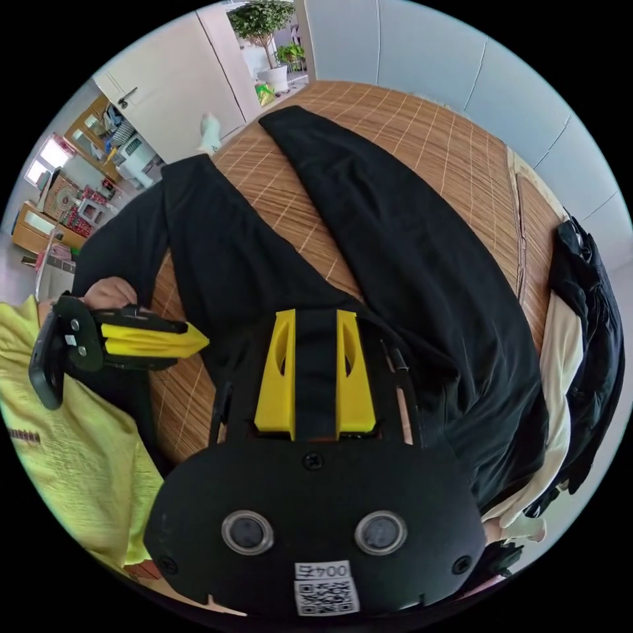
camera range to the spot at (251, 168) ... 276 mm
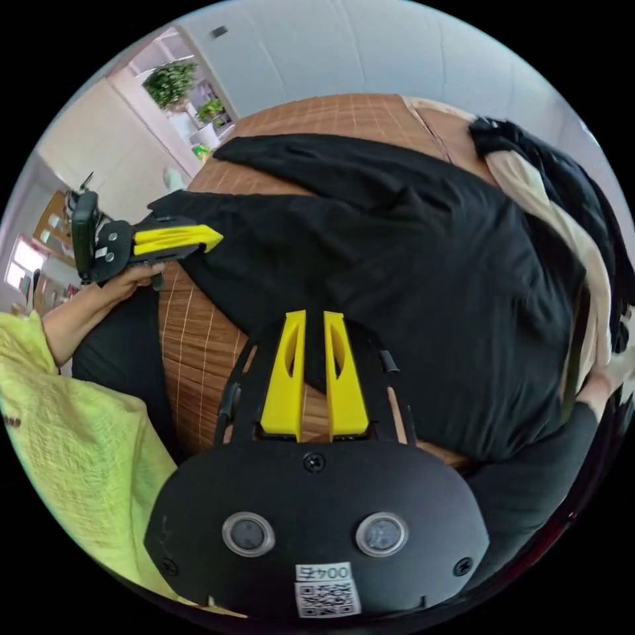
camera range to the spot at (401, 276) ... 199 mm
